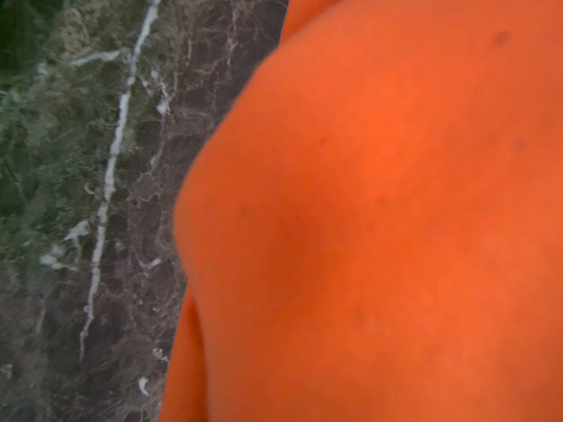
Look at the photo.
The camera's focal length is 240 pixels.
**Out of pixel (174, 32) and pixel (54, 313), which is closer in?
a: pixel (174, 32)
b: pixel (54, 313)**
a

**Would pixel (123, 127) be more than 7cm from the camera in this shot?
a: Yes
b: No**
a

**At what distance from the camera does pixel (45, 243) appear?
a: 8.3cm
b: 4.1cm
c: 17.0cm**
c

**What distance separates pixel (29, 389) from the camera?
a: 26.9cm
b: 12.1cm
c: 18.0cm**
c

